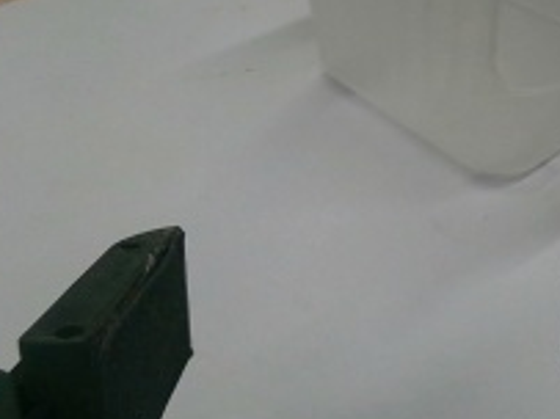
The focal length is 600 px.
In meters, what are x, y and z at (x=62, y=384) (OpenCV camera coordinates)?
(-0.024, 0.019, 0.066)

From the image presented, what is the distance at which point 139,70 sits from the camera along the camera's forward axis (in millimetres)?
338

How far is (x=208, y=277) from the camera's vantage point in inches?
8.99

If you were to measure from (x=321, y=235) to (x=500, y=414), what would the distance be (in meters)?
0.095

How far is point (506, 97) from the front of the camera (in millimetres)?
206

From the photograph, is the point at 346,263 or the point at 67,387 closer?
the point at 67,387

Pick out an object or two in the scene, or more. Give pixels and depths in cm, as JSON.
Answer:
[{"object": "bin", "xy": [550, 20], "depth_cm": 29.9}]

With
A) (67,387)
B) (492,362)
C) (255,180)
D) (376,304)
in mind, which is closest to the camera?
(67,387)

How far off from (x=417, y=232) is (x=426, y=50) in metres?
0.070

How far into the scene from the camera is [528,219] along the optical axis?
23.0 centimetres

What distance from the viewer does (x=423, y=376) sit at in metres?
0.188

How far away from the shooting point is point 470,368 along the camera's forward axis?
0.188 meters

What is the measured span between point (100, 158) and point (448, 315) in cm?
17.5

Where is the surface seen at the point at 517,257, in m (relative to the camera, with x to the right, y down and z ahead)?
(0.089, 0.018, 0.218)

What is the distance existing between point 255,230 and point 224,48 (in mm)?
145

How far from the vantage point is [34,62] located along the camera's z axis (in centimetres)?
35.6

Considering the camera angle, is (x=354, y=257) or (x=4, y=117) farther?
(x=4, y=117)

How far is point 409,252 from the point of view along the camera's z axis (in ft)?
0.739
